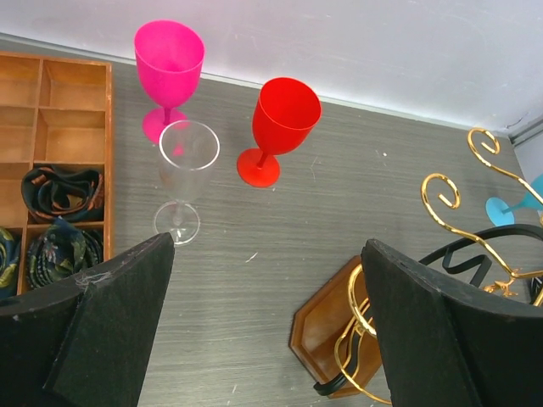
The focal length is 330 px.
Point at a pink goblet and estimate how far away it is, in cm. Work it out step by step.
Location: (170, 51)
Opposite edges: (141, 83), (199, 77)
Size in pixels = sqrt((199 - 141)^2 + (83 - 77)^2) = 58 px
Physical size ≈ 7.3 cm
Depth = focal length * physical size / size in pixels = 330 * 7.3 / 58 = 41.5 cm
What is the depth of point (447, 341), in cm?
7.9
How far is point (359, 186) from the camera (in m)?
0.615
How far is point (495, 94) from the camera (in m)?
0.714
